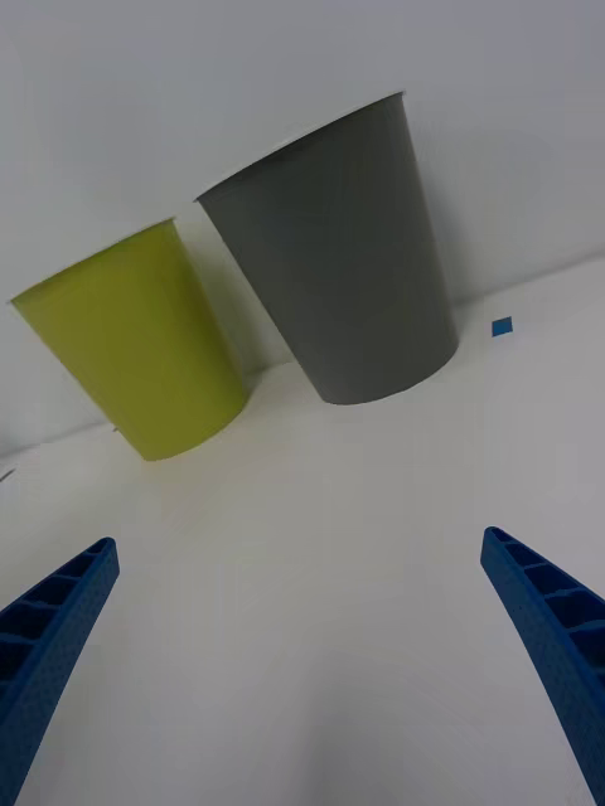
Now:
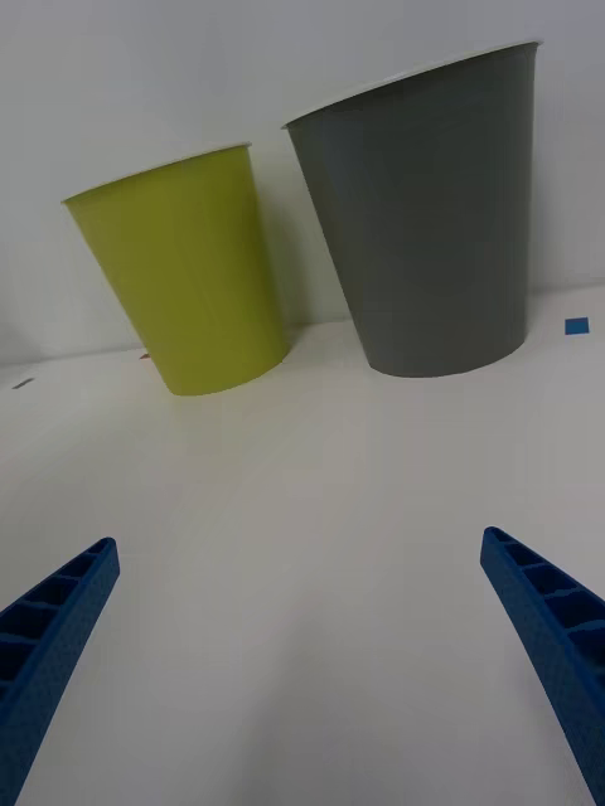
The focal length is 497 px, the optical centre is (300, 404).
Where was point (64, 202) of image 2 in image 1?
[10, 302]
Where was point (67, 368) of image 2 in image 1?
[44, 454]
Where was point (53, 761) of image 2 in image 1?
out of view
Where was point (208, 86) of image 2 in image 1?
[130, 173]
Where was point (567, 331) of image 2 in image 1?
[494, 333]
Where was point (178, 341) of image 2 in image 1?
[140, 410]
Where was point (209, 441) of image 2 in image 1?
[183, 498]
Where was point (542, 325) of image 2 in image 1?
[473, 331]
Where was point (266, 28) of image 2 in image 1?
[172, 115]
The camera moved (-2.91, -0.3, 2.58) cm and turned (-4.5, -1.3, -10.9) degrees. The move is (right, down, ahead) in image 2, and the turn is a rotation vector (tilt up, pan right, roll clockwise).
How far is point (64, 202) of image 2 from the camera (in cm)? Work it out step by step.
In image 1: (10, 302)
Lens distortion: small
Without the rotation = (10, 302) rotated by (4.5, 1.3, 10.9) degrees = (47, 209)
Shift in x = 47 − 64 = -17 px
Pixels from centre = 47 − 300 = -253 px
Depth = (focal length × move right − pixels from centre × move ahead) ÷ shift = (497 × (-2.91) − (-253) × 2.58) ÷ (-17) = (-1446.27 − (-652.74)) ÷ (-17) = -793.53 ÷ (-17) = 46.7 cm
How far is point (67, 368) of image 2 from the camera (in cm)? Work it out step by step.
In image 1: (44, 454)
Lens distortion: small
Without the rotation = (44, 454) rotated by (4.5, 1.3, 10.9) degrees = (57, 367)
Shift in x = 57 − 67 = -10 px
Pixels from centre = 57 − 300 = -243 px
Depth = (focal length × move right − pixels from centre × move ahead) ÷ shift = (497 × (-2.91) − (-243) × 2.58) ÷ (-10) = (-1446.27 − (-626.94)) ÷ (-10) = -819.33 ÷ (-10) = 81.9 cm
